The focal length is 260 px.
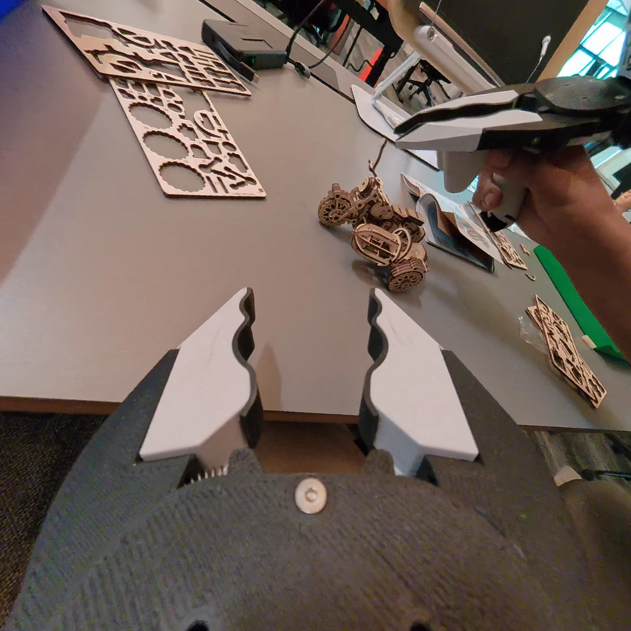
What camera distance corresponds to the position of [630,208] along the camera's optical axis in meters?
2.35

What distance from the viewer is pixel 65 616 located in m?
0.04

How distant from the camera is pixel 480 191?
0.887ft

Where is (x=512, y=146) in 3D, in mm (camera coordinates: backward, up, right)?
(-202, 129, 150)

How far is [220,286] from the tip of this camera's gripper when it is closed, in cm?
7.7

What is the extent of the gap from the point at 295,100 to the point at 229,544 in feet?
1.65

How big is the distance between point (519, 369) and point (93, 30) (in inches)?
22.96

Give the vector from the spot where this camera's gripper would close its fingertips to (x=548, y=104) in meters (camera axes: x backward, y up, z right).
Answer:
(-0.049, 0.147, 0.178)

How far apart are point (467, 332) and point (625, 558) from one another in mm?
210

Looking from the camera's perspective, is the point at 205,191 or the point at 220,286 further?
the point at 205,191

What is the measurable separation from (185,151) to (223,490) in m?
0.27

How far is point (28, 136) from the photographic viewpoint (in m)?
0.17

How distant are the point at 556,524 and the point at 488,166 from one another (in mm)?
270

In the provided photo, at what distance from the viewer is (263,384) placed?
6.70 inches

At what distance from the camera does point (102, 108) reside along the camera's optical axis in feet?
0.69

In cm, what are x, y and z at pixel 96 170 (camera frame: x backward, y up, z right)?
(-18.4, 10.1, -15.2)

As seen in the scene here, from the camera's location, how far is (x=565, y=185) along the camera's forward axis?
0.22 m

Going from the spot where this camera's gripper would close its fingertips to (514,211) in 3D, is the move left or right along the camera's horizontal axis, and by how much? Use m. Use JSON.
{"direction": "right", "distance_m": 0.204}

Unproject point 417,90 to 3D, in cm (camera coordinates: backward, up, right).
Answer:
(-384.8, 326.5, 147.9)

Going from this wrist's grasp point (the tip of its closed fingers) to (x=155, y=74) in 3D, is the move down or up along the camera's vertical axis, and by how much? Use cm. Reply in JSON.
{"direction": "up", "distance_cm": 22.1}

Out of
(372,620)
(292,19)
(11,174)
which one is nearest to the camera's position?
(372,620)

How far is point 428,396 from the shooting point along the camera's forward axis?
0.07 metres

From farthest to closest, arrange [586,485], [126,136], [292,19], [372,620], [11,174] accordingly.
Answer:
1. [292,19]
2. [586,485]
3. [126,136]
4. [11,174]
5. [372,620]

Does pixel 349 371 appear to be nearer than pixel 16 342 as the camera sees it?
No

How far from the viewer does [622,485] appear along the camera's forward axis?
5.461ft

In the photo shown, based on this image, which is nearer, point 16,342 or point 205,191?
point 16,342

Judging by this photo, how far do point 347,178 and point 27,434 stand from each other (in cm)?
86.9
